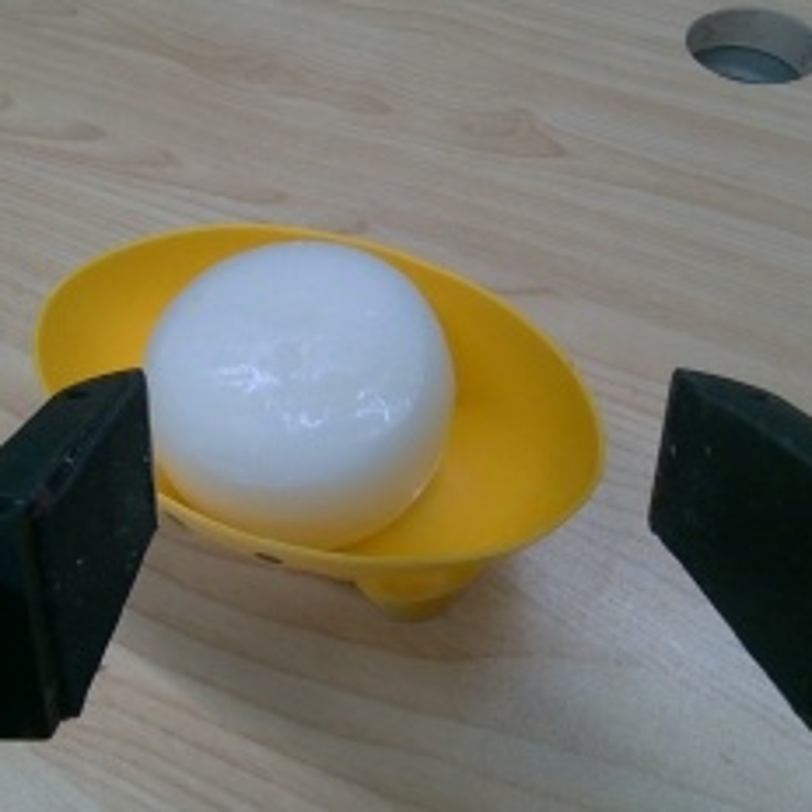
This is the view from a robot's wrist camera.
Input: Do you know how wide the white ball is? I need it in inches.
Output: 2.5 inches.
Input: Distance, the yellow bowl at (516, 481) to the white ball at (299, 358)? I need it in inches.
Output: 2.1 inches.
Input: I want to know how far the white ball is from the camera. I need it in inches.
Output: 6.0 inches.
